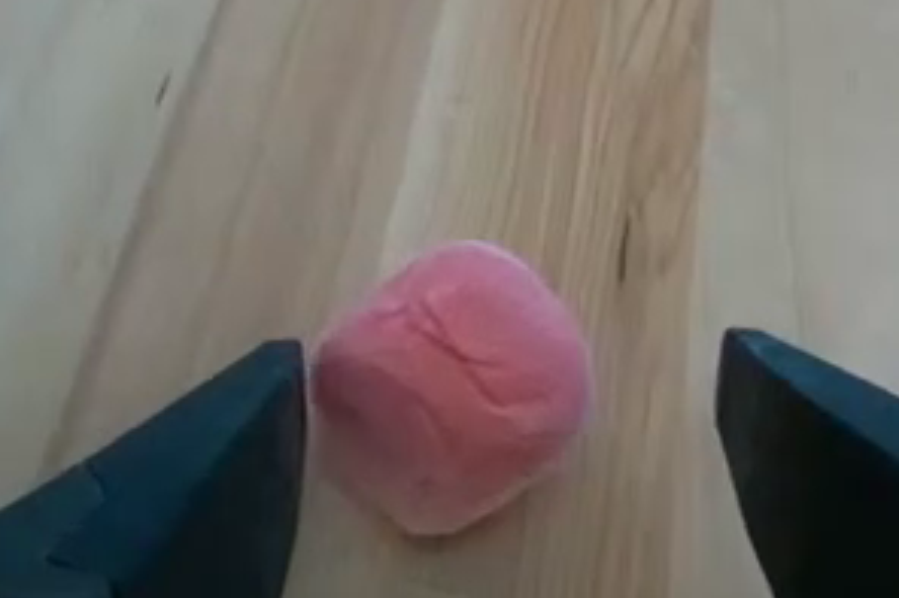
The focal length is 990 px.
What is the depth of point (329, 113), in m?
0.146
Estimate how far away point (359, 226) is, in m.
0.138
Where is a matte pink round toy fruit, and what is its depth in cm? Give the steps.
Position in the image: (454, 380)
Edges: (375, 292), (524, 491)
Apparent span = √((524 − 375)² + (491 − 292)²) = 249 px
Physical span ≈ 2.9 cm
Depth = focal length × physical span / apparent span = 990 × 2.9 / 249 = 11.5 cm
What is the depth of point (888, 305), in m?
0.142
